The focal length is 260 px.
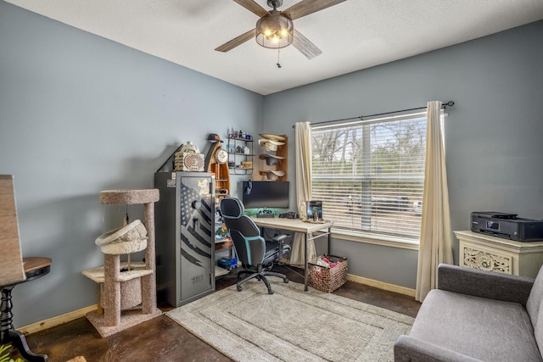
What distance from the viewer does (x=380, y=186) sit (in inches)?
125

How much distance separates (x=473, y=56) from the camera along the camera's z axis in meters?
2.57

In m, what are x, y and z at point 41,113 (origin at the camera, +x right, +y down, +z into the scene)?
(-1.95, -0.57, 2.22)

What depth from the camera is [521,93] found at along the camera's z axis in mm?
2342

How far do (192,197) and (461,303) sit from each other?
7.84 feet

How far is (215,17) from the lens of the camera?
87.4 inches

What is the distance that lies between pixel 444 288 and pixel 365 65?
8.23 feet

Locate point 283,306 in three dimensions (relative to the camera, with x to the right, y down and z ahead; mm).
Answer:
(121, 1238, 2594)

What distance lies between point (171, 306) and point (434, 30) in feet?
11.9

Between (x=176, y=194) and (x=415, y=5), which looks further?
(x=176, y=194)

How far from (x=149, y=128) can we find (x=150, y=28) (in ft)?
3.25

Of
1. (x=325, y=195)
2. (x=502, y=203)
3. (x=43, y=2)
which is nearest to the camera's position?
(x=43, y=2)

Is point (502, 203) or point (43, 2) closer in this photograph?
point (43, 2)

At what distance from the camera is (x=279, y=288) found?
119 inches

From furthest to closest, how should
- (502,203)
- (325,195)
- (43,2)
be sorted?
(325,195)
(502,203)
(43,2)

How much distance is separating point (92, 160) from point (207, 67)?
1674 millimetres

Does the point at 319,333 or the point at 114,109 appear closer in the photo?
the point at 319,333

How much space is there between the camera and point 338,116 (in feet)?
11.4

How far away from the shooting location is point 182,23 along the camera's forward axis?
230 cm

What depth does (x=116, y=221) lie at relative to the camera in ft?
8.73

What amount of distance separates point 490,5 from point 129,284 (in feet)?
12.4

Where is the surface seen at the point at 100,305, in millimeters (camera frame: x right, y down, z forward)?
(-1571, 1146, 2416)

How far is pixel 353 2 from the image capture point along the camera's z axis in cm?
203
